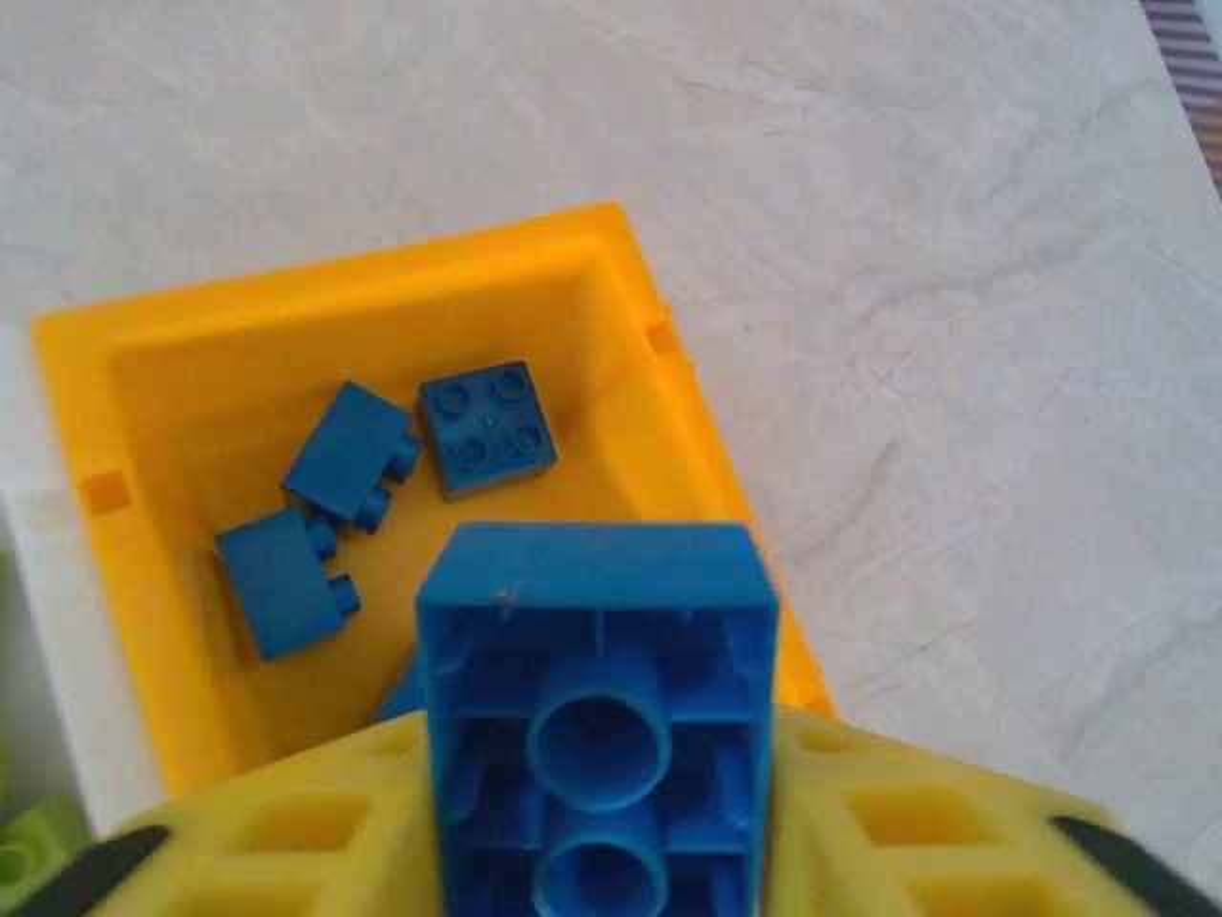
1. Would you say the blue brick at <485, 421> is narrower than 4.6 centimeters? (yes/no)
Yes
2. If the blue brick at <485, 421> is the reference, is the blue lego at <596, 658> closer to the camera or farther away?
closer
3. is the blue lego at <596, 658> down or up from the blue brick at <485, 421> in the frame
down
